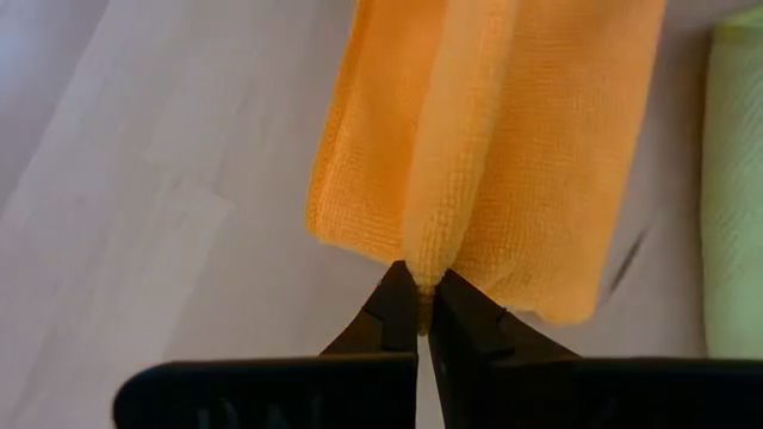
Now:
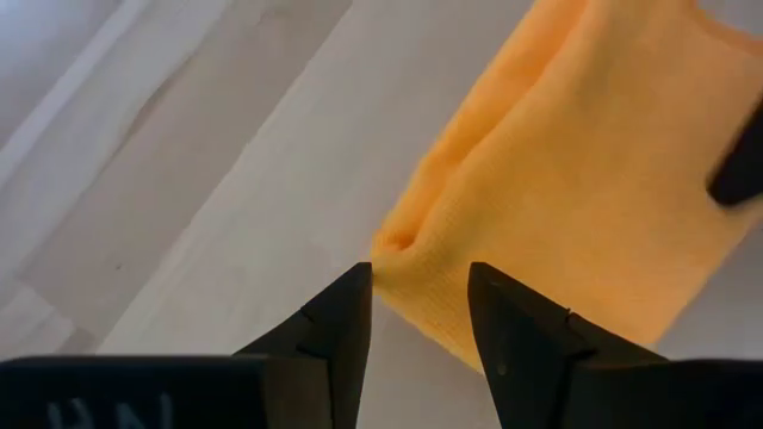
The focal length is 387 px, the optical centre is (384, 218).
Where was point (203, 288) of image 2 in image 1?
[45, 217]
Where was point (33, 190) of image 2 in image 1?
out of view
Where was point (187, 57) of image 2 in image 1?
out of view
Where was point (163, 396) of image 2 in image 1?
on the gripper
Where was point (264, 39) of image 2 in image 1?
out of view
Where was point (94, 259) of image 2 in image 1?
out of view
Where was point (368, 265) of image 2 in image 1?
on the gripper
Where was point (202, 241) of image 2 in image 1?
[38, 173]
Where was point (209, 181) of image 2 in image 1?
[37, 115]
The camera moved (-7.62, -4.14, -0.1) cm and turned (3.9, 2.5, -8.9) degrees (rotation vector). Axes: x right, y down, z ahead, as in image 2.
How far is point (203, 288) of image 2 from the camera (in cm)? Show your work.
Same point in image 1: (45, 217)
Lens distortion: small
With the camera's turn undone = (45, 217) rotated by (-3.9, -2.5, 8.9) degrees = (17, 188)
Parallax in x = 17 - 203 = -186 px
Pixels from centre = 17 - 384 = -367 px
Depth = (focal length * move right - pixels from centre * move ahead) / parallax = (387 * (-7.62) - (-367) * (-0.1)) / (-186) = (-2948.94 - 36.7) / (-186) = -2985.64 / (-186) = 16.1 cm
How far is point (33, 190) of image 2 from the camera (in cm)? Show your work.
Same point in image 1: out of view, so can't triangulate
Estimated depth ≈ 16.8 cm
